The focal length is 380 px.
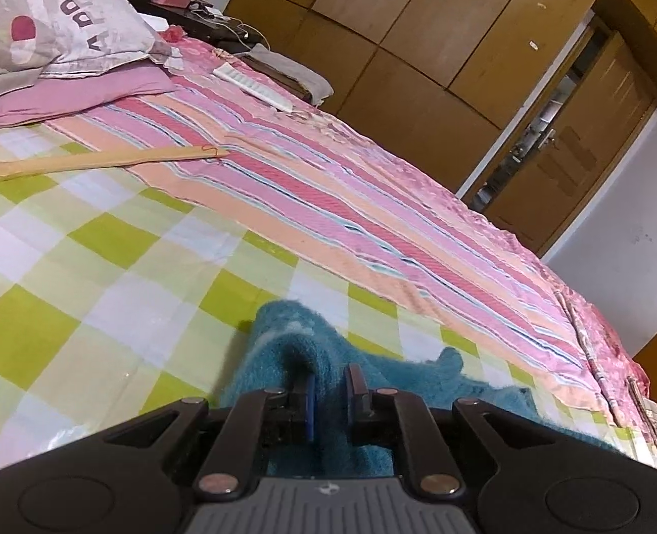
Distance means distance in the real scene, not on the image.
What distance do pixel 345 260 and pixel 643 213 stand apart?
2742mm

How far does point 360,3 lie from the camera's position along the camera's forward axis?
5.173 ft

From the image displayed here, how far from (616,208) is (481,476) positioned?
10.250ft

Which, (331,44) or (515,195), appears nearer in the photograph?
(331,44)

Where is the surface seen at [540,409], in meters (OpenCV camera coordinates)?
(0.249, 0.164, 0.368)

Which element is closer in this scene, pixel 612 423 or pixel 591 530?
pixel 591 530

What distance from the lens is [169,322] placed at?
0.213m

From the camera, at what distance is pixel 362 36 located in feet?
5.484

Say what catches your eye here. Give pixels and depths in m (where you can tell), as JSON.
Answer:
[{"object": "long wooden stick", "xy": [73, 166], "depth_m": 0.279}, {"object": "pink striped sheet", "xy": [325, 187], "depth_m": 0.545}, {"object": "wooden wardrobe", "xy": [426, 35], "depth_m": 1.636}, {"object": "fuzzy teal garment", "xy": [295, 333]}, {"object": "printed pillow", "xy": [22, 30]}]

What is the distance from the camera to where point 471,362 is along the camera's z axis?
364mm

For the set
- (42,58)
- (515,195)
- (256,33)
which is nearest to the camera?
(42,58)

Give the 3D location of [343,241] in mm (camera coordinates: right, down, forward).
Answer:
(18, -30, 446)

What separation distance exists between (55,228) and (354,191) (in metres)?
0.459

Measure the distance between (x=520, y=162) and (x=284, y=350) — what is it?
8.758 ft

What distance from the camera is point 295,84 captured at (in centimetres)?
104.0

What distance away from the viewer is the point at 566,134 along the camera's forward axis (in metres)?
2.123

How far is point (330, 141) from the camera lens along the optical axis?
0.730 metres

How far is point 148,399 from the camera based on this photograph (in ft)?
0.548
